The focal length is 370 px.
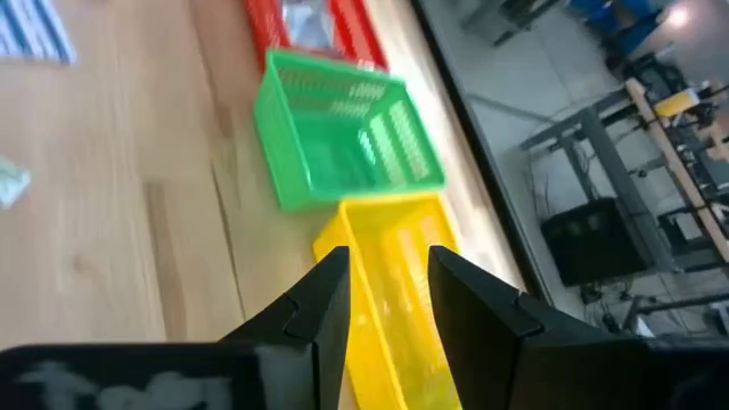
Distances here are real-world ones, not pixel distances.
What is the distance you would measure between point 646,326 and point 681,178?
4.016 ft

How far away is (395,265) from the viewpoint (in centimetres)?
32.6

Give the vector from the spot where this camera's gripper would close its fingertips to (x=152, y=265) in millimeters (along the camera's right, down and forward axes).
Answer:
(-130, 18, 98)

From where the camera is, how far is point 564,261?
248.0 cm

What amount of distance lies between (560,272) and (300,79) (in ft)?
8.792

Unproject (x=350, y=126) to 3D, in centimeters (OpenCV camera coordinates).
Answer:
(-1.3, -7.3, 36.2)

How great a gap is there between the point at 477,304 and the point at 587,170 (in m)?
3.278

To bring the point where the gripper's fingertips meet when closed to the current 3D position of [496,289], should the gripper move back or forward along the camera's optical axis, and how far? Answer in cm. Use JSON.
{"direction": "back", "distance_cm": 3.3}

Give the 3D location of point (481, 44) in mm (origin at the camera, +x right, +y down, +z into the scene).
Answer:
(1039, -1382, 3256)

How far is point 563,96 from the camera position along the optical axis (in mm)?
4022

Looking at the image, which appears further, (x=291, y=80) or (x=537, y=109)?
(x=537, y=109)

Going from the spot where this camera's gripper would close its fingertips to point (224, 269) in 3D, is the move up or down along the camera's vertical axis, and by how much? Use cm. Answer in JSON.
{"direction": "down", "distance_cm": 2.4}

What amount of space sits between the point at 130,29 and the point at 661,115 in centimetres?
297.7

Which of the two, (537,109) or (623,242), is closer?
(623,242)

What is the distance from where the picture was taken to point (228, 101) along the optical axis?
11.21 inches

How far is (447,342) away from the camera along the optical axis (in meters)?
0.089

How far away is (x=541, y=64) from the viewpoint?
13.272 ft

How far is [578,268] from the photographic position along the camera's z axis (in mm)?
2420

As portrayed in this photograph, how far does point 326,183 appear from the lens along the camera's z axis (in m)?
0.313

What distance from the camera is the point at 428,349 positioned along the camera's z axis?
309 millimetres

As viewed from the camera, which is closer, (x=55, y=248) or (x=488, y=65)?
(x=55, y=248)

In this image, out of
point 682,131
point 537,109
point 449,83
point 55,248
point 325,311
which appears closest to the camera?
point 325,311

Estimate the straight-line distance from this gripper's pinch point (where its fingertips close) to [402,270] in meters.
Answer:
0.222

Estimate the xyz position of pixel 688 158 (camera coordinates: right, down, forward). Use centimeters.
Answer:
(206.4, -27.0, 232.8)

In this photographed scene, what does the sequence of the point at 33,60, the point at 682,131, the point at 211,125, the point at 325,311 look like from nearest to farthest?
the point at 325,311
the point at 33,60
the point at 211,125
the point at 682,131

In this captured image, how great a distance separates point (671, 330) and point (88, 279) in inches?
161.24

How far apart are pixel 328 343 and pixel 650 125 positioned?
2.951m
